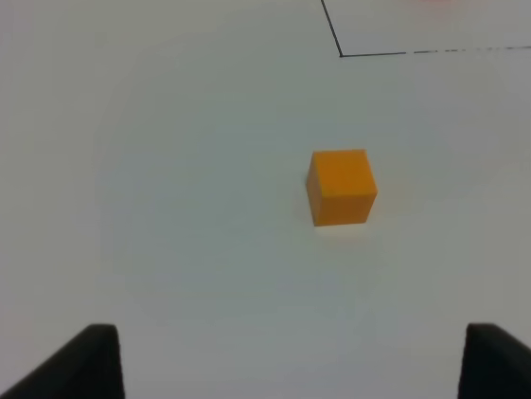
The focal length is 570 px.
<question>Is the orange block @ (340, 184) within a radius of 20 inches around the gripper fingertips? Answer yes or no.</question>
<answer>Yes.</answer>
